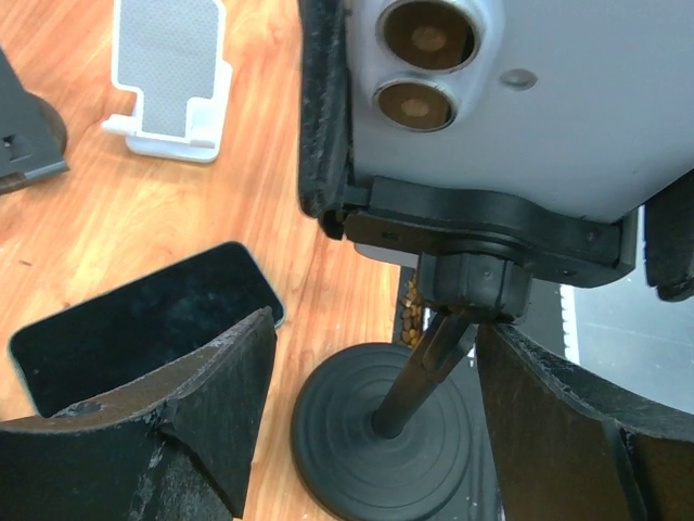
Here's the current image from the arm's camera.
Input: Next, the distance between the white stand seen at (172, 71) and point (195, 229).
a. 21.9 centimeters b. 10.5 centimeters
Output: b
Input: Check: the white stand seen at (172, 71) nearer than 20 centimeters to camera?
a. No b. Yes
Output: a
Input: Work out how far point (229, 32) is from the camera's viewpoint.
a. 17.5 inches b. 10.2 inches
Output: a
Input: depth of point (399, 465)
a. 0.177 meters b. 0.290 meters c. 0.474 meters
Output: b
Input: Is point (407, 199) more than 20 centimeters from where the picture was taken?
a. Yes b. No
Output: b
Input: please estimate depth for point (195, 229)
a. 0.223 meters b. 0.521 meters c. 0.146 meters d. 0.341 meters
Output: d
